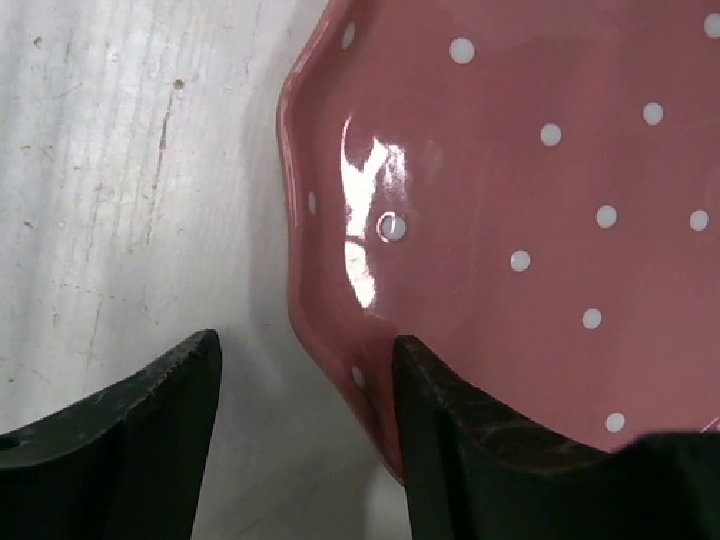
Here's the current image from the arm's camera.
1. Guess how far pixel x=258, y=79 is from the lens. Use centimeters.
14.7 cm
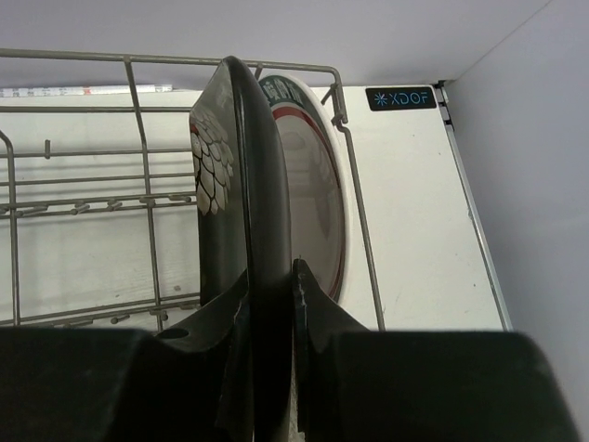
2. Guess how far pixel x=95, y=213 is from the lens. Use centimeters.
35.7 cm
